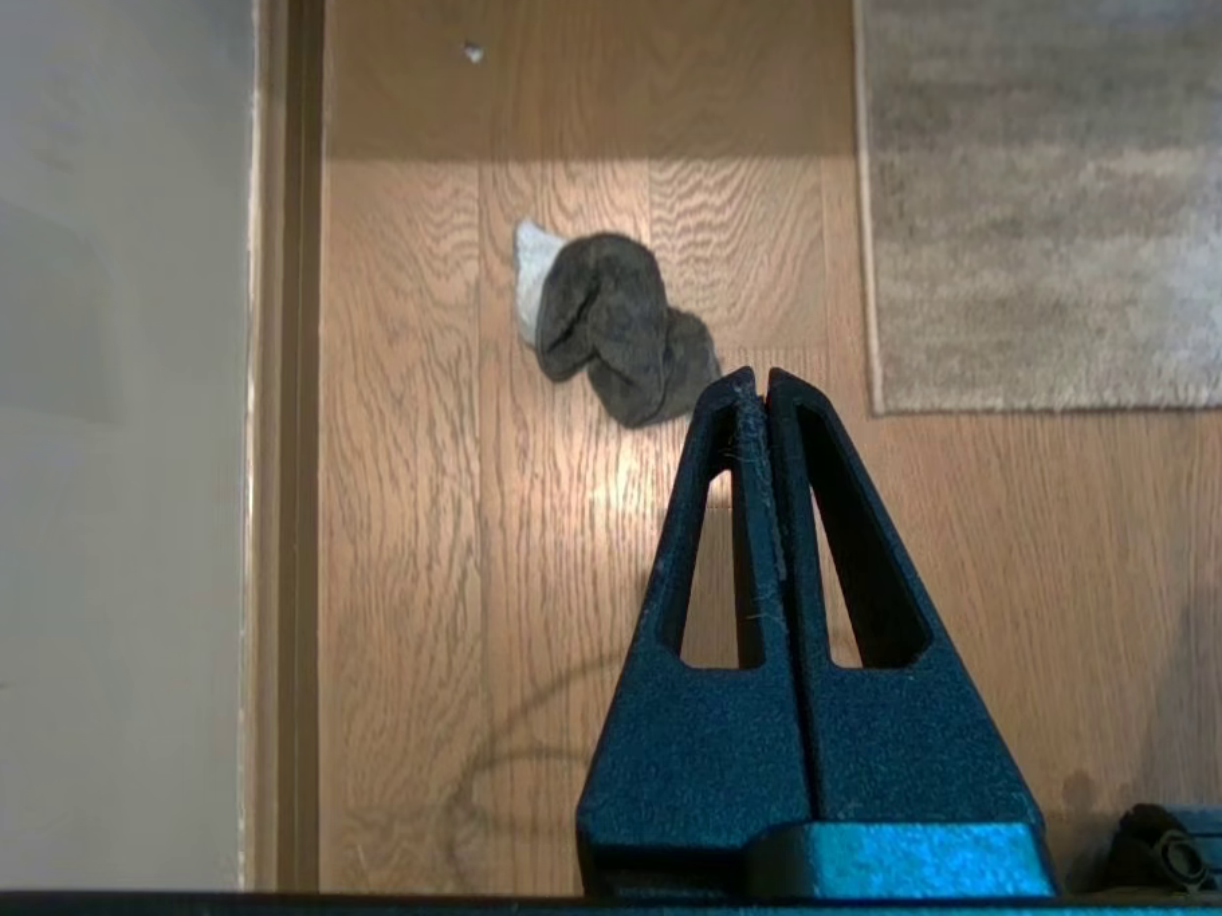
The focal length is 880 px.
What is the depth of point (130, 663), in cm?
43.7
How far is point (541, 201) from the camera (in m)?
0.644
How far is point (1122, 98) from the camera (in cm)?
64.5
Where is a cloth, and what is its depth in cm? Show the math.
Pixel: (613, 326)
Edge pixels: (538, 365), (661, 275)
Apparent size = √((661 - 538)² + (365 - 275)²) = 152 px
True size ≈ 10.6 cm
Distance = focal length × true size / apparent size = 880 × 10.6 / 152 = 61.4 cm
